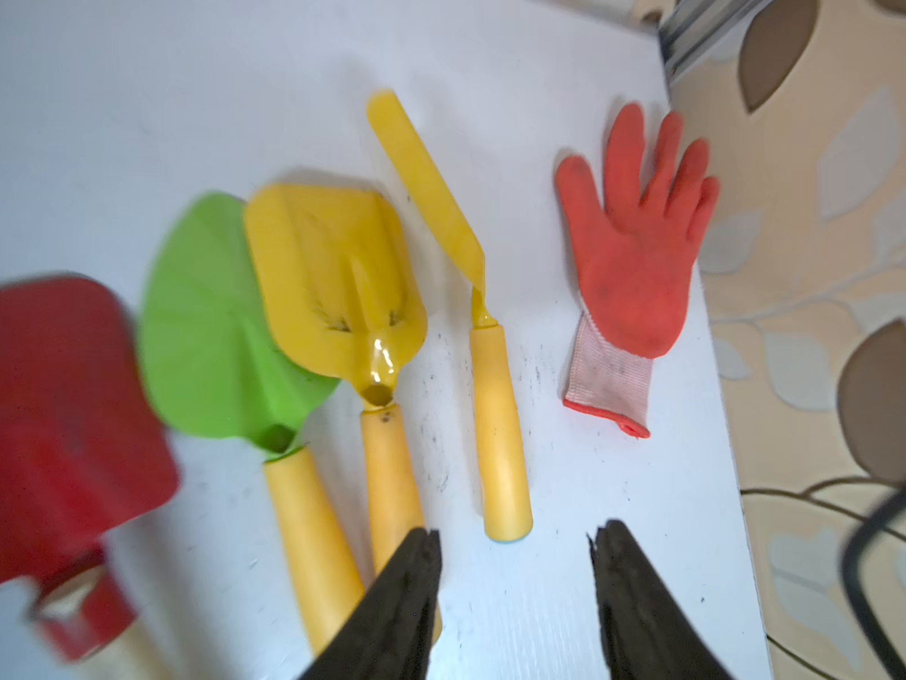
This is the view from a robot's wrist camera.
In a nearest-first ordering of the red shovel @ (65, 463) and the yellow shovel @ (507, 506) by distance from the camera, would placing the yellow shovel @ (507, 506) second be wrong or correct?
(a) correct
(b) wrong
a

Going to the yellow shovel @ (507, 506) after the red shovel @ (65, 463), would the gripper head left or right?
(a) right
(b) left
a

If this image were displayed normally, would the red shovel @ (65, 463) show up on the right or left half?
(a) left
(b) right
a

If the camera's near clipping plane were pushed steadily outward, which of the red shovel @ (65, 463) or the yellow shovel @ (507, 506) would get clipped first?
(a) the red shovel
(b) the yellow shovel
a

